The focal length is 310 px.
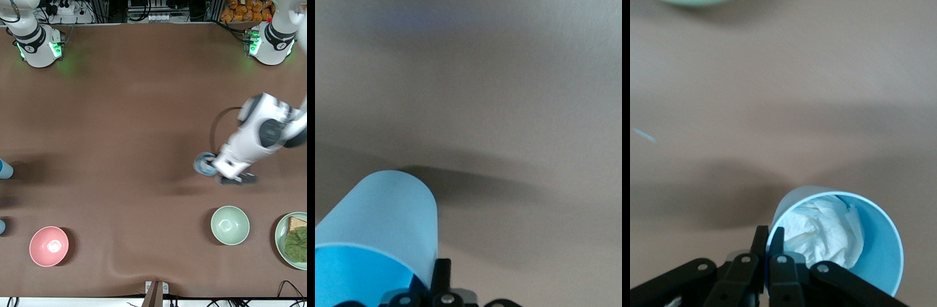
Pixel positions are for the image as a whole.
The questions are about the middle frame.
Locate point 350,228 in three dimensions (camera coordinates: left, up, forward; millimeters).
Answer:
(54, -34, 137)

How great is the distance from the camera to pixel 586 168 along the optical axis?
7.53 inches

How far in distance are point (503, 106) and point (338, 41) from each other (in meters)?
0.101

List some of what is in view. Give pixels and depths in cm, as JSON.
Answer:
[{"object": "empty cup", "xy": [370, 245], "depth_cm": 13.0}]

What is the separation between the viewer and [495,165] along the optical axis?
19.7cm

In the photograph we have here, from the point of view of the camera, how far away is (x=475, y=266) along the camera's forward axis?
23.9 centimetres

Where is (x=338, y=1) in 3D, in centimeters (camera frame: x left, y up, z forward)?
(7.0, 8.2, 16.2)

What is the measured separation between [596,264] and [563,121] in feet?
0.383

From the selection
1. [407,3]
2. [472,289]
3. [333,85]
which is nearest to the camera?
[407,3]

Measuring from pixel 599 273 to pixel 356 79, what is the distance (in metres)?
0.217

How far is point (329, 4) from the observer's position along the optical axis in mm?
163

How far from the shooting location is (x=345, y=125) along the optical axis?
0.641 ft

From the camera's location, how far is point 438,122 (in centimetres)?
18.8

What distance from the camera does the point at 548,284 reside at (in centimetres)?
24.0

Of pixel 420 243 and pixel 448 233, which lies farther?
pixel 448 233

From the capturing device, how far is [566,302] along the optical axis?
0.246 meters

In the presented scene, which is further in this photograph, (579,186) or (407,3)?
(579,186)

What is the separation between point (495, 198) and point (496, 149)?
36 mm
